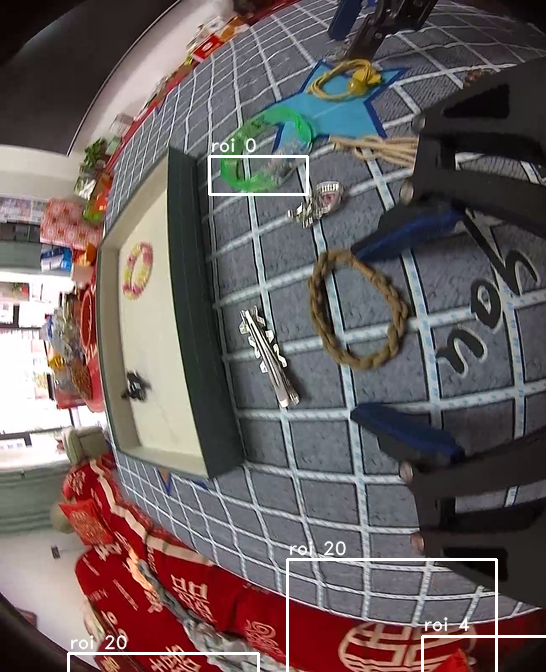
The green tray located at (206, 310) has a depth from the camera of 17.9 cm.
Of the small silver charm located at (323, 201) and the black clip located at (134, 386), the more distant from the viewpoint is the black clip.
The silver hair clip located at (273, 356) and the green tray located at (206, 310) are 6.5 cm apart.
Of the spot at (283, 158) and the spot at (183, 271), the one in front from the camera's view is the spot at (283, 158).
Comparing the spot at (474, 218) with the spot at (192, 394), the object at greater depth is the spot at (192, 394).
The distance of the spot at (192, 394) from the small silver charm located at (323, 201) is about 13.7 cm.
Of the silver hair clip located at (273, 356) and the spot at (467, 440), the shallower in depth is the spot at (467, 440).
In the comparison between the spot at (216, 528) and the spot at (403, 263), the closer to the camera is the spot at (403, 263).
